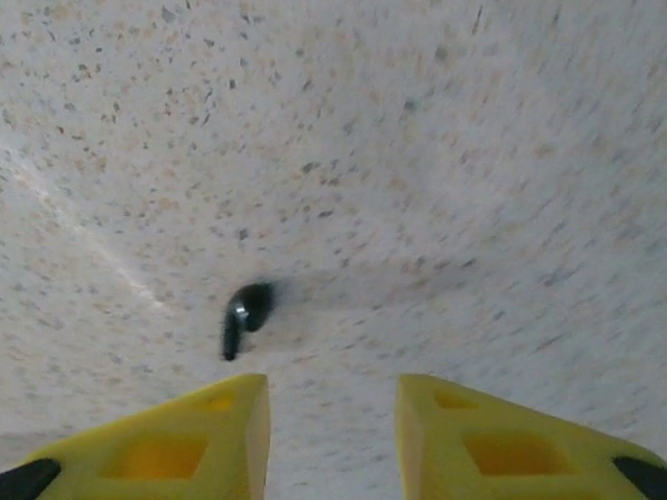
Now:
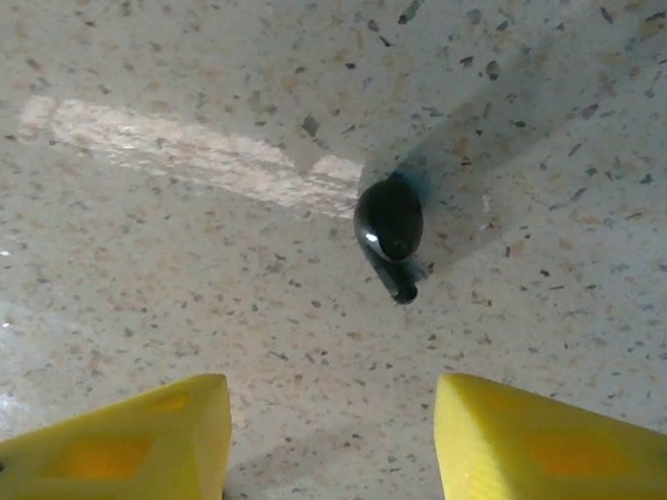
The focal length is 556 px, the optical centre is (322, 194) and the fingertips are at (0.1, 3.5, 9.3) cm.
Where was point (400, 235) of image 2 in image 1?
[258, 316]
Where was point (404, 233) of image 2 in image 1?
[261, 316]
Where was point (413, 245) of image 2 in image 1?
[259, 326]
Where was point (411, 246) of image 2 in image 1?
[259, 326]
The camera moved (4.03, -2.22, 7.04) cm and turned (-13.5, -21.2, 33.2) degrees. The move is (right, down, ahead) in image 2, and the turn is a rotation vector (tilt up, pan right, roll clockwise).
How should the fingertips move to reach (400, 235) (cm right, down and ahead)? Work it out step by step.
Same point in image 1: (258, 316)
Lens distortion: small
Without the rotation = (258, 316) rotated by (13.5, 21.2, -33.2) degrees = (498, 147)
Disparity in x = 498 - 400 = 98 px
Pixels from centre = 498 - 322 = 176 px
Depth = (focal length · move right - pixels from centre · move ahead) / disparity = (556 · 4.03 - 176 · 7.04) / 98 = (2240.68 - 1239.04) / 98 = 1001.64 / 98 = 10.2 cm
Right of the camera = (x - centre x) · depth / focal length = (400 - 322) · 10.2 / 556 = 1.4 cm
Down from the camera = (y - centre y) · depth / focal length = (235 - 194) · 10.2 / 556 = 0.8 cm
From the fingertips = (right, down, depth) - fingertips = (1.4, 0.8, 10.2) - (0.1, 3.5, 9.3) = (1.3, -2.7, 0.9) cm
Is that point where the fingertips would close? no
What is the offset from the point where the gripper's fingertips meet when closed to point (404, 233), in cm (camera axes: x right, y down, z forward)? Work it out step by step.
Same point in image 1: (261, 316)
Lens distortion: small
Without the rotation = (261, 316) rotated by (13.5, 21.2, -33.2) degrees = (500, 145)
Disparity in x = 500 - 404 = 96 px
Pixels from centre = 500 - 322 = 178 px
Depth = (focal length · move right - pixels from centre · move ahead) / disparity = (556 · 4.03 - 178 · 7.04) / 96 = (2240.68 - 1253.12) / 96 = 987.56 / 96 = 10.3 cm
Right of the camera = (x - centre x) · depth / focal length = (404 - 322) · 10.3 / 556 = 1.5 cm
Down from the camera = (y - centre y) · depth / focal length = (233 - 194) · 10.3 / 556 = 0.7 cm
From the fingertips = (right, down, depth) - fingertips = (1.5, 0.7, 10.3) - (0.1, 3.5, 9.3) = (1.4, -2.8, 1.0) cm
Is that point where the fingertips would close? no
